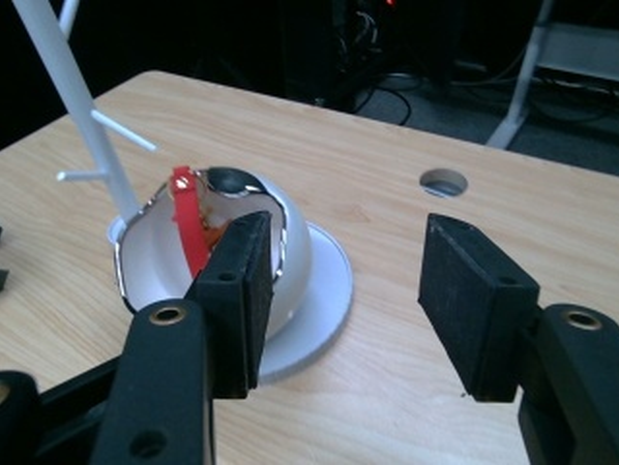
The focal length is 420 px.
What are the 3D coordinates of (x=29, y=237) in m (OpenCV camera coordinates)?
(-0.293, 0.005, 0.441)

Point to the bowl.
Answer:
[291,254]

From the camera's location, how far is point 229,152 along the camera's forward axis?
51.9 centimetres

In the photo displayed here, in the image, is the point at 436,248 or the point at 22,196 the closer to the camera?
the point at 436,248

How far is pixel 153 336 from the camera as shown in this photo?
0.212ft

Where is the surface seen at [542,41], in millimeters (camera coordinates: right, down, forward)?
(776, -634, 1383)

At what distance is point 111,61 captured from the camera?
1201mm

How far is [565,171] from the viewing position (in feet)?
1.449

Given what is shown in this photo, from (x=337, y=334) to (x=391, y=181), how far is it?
197mm

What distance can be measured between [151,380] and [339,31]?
178.8 centimetres

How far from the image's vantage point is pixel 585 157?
1.484 m

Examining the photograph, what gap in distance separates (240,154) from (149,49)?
3.385 ft

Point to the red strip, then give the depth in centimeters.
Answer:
[188, 229], 29.8 centimeters

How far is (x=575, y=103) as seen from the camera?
1733mm

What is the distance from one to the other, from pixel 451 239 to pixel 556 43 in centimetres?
163.6

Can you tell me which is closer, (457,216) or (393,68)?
(457,216)

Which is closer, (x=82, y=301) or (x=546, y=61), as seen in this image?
(x=82, y=301)

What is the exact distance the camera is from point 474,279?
0.259ft

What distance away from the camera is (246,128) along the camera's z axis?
21.84 inches
